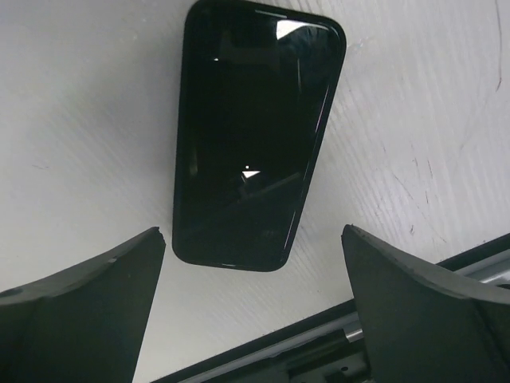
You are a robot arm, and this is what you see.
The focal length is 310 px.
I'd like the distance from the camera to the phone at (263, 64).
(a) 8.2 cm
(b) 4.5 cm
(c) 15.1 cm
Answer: c
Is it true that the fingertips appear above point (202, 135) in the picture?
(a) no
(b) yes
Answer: a
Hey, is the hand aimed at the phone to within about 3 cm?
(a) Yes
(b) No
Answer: b
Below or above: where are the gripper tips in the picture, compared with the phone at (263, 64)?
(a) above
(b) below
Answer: b
